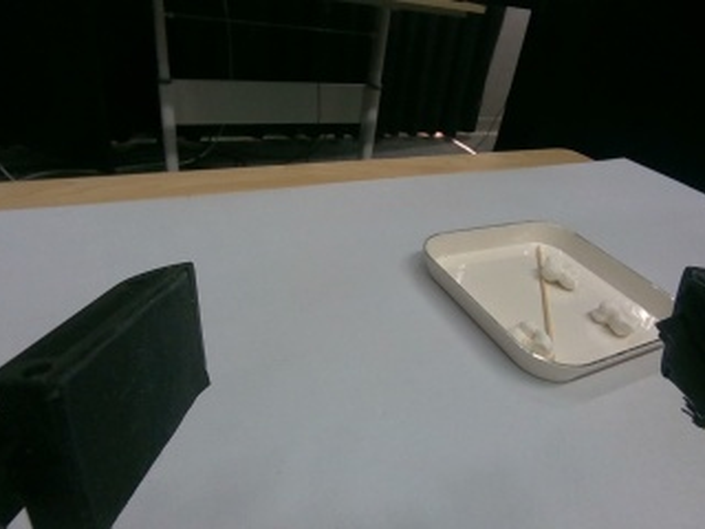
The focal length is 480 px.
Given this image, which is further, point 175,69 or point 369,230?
point 175,69

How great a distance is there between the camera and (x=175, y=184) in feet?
1.514

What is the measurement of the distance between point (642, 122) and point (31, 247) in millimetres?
1103

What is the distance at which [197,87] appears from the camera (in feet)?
5.315

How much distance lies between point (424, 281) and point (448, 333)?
5.6 cm

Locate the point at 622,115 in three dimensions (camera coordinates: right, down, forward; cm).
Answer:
(60.8, -33.5, 102.8)

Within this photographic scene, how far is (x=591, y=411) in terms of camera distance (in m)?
0.248

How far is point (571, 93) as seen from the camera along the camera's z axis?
3.823 feet

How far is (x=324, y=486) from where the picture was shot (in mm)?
198

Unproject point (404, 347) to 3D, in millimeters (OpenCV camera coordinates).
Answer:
(31, 48, 276)

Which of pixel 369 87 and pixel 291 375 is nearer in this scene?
pixel 291 375

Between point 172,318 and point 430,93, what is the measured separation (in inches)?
100.17

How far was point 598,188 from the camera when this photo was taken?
54.1cm

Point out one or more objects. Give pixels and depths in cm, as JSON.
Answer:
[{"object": "thin wooden stick", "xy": [545, 292], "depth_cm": 33.9}]

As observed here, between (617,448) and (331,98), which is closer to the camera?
(617,448)

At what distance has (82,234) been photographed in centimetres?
33.6

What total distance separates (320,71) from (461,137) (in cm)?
102.8

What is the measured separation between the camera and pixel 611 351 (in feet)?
0.949
